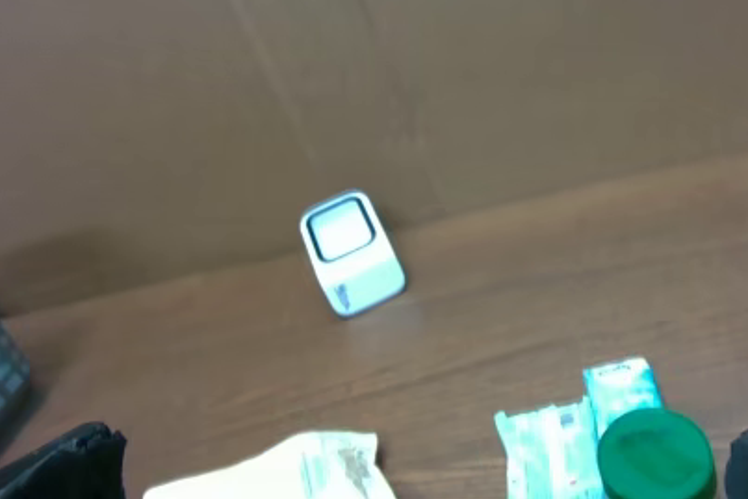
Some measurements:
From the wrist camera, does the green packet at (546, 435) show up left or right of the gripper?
Right
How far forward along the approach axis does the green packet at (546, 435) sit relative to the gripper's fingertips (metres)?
About 0.281m
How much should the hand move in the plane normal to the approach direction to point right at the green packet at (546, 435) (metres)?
Right 0.079m and down 0.255m
